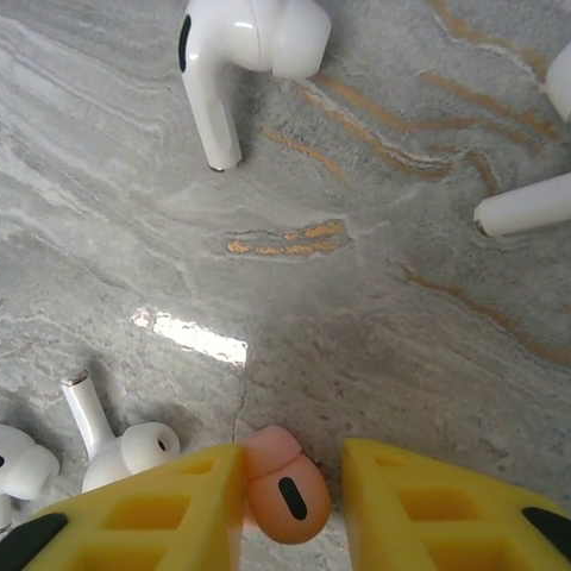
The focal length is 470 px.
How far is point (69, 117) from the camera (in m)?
0.095
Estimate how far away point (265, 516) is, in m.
0.082
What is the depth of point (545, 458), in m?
0.082
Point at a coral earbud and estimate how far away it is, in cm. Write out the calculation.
Pixel: (288, 493)
Edge pixels: (249, 439), (313, 535)
Size in the image = sqrt((313 - 249)^2 + (535 - 439)^2) = 115 px
True size: about 2.1 cm
Distance = focal length * true size / size in the image = 470 * 2.1 / 115 = 8.6 cm
